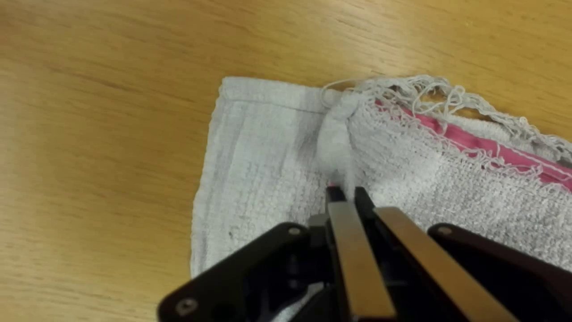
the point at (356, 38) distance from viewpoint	169 mm
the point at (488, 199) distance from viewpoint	180 mm
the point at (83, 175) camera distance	174 mm
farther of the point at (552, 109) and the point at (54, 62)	the point at (552, 109)
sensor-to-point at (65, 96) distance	164 mm
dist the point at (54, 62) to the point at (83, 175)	58 mm
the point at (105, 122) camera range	169 mm
